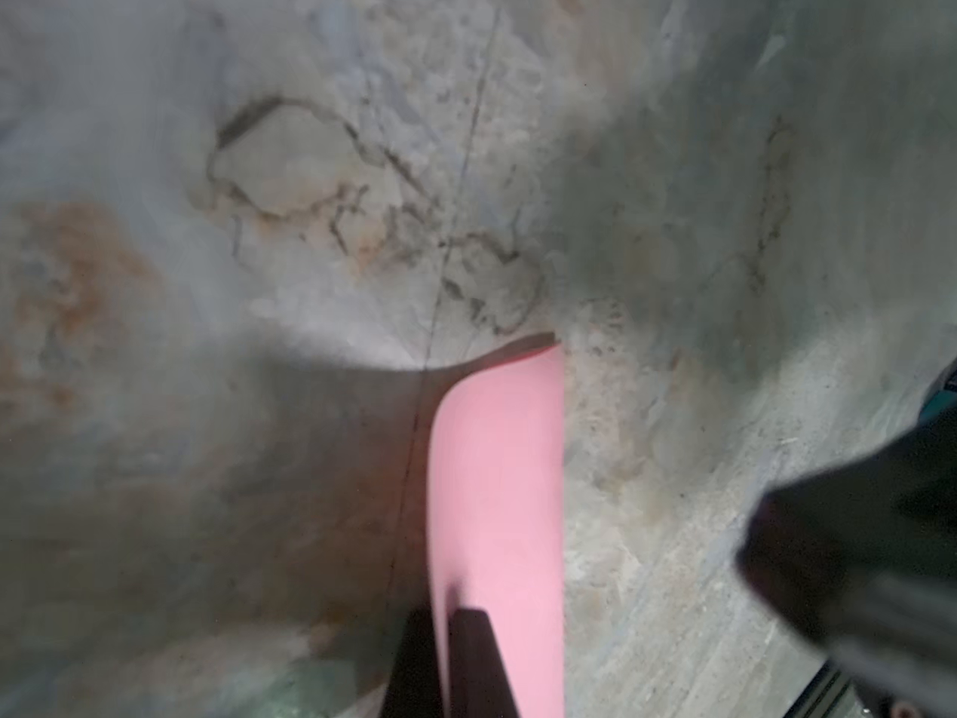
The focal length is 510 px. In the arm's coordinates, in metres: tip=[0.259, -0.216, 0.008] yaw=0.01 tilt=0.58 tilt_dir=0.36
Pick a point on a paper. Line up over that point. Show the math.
Paper: pixel (503, 483)
Going straight down, the gripper lands at: (434, 618)
Gap right in the image ≈ 0.014 m
Gap up in the image ≈ 0.025 m
Image right, in the arm's axes = (cos(yaw), sin(yaw)) = (cos(0.01), sin(0.01)) = (1.000, 0.010)
Image up, in the arm's axes = (-sin(yaw), cos(yaw)) = (-0.010, 1.000)
Move = gap right · image right + gap up · image up = 0.014 · (1.000, 0.010) + 0.025 · (-0.010, 1.000) = (0.014, 0.025) m
Target = tip + move = (0.259, -0.216) + (0.014, 0.025) = (0.273, -0.191) m
Length of the move = √(0.014² + 0.025²) = 0.029 m
Lined up before the move (within 0.02 m)? 0.029 ≥ 0.02, so no
